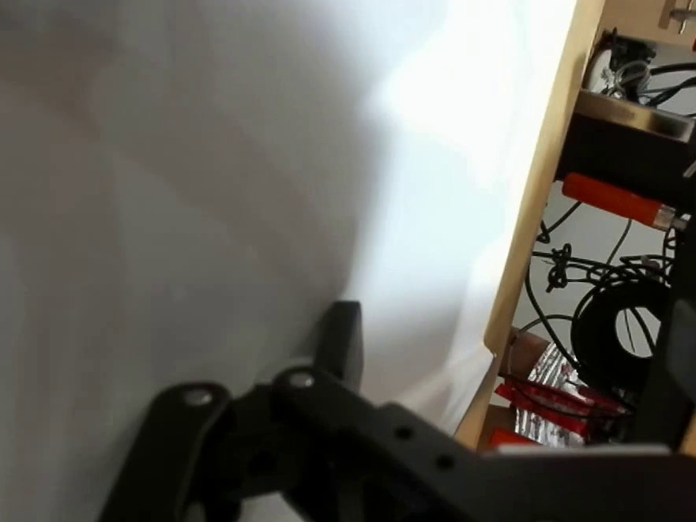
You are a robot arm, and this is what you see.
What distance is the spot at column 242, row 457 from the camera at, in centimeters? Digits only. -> 11.3
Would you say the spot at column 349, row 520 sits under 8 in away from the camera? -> yes
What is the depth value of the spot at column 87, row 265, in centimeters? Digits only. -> 9.2
